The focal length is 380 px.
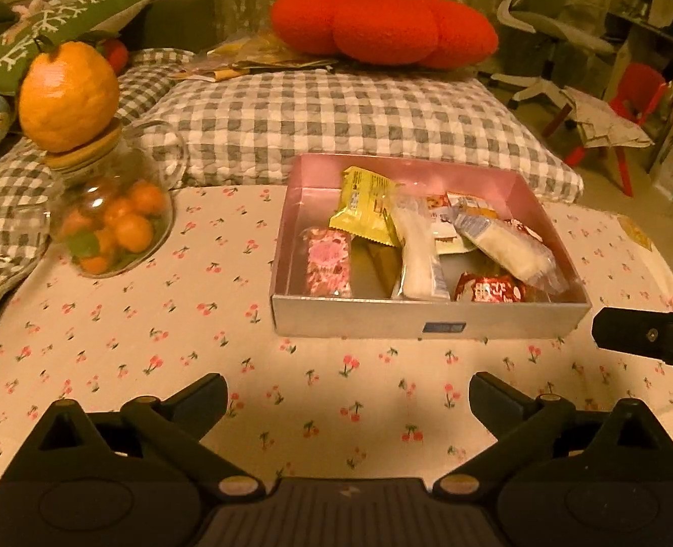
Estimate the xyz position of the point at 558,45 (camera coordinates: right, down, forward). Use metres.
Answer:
(1.144, -1.213, 1.434)

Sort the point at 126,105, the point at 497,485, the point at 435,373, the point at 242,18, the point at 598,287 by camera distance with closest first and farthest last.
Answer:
1. the point at 497,485
2. the point at 435,373
3. the point at 598,287
4. the point at 126,105
5. the point at 242,18

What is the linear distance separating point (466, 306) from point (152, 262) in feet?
0.938

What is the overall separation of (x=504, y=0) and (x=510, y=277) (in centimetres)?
174.9

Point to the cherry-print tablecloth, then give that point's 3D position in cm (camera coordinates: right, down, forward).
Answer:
[99,349], at (-20.1, 6.2, 26.8)

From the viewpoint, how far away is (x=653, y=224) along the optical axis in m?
0.987

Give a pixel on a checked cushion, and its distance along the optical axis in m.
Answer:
(351, 112), 0.415 m

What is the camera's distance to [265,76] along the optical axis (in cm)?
48.1

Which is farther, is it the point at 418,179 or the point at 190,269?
the point at 418,179

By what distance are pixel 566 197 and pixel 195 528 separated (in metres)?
0.543

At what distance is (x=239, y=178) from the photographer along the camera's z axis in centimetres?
41.4

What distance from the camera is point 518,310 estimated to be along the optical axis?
25.5 cm

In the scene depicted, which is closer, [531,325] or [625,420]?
[625,420]

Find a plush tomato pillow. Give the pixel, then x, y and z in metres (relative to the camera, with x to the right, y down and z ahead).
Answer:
(382,21), at (0.057, -0.333, 0.411)

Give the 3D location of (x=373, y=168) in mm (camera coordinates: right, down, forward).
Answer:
(39, -114, 392)

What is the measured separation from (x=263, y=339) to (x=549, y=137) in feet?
5.171

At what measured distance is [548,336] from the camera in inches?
11.03

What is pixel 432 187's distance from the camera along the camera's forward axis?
0.407 m

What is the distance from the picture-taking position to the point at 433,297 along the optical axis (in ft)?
0.913

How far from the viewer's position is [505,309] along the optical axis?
0.253 m
